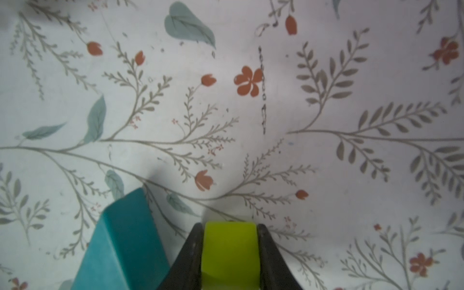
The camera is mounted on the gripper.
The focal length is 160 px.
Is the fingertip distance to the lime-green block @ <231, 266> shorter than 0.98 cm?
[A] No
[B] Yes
A
